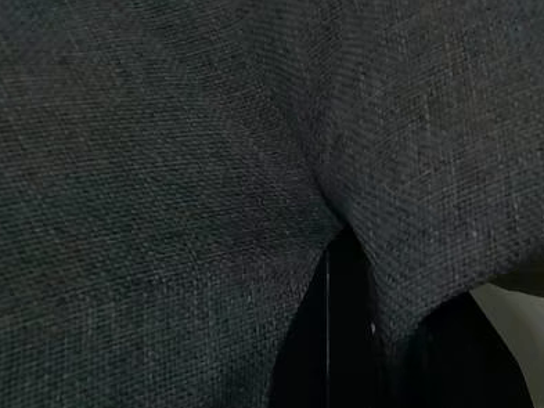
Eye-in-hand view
So how far away from us is the fabric at (x=166, y=119) in this picture in centimeters? Round it. Return JSON.
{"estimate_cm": 10}

What's nearer the camera in this picture, the surface at (x=204, y=176) or the surface at (x=489, y=43)? Return JSON.
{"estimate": "surface at (x=489, y=43)"}

Estimate how far the surface at (x=292, y=226) lies from the surface at (x=489, y=43) in the physical scene. Measure in centimeters. Round it. Return JSON.
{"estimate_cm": 5}

